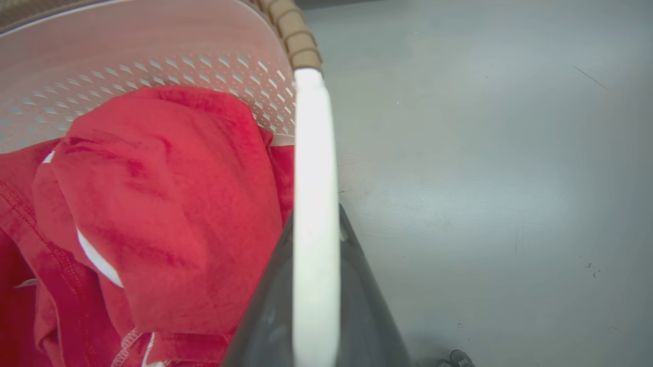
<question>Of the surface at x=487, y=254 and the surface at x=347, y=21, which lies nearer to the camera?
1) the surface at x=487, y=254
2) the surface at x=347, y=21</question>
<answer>1</answer>
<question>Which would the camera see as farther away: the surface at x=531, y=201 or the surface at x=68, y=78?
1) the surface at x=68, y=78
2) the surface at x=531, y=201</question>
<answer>2</answer>
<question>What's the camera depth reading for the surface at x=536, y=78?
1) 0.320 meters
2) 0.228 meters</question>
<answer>1</answer>
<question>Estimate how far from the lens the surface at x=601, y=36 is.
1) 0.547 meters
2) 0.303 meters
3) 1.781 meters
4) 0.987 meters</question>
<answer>2</answer>
